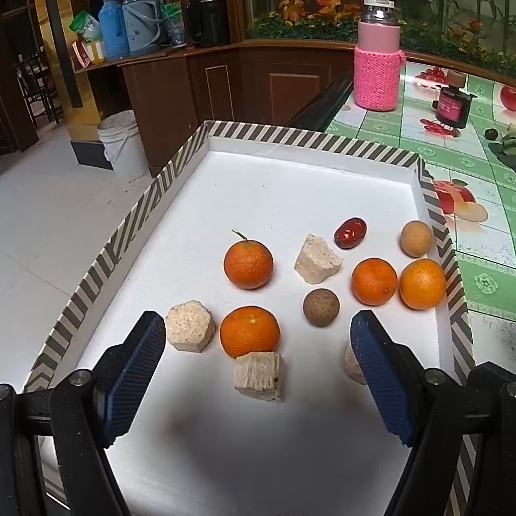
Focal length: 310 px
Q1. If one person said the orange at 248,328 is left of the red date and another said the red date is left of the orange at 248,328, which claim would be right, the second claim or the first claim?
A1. The first claim

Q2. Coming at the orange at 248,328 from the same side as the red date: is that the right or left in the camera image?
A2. Right

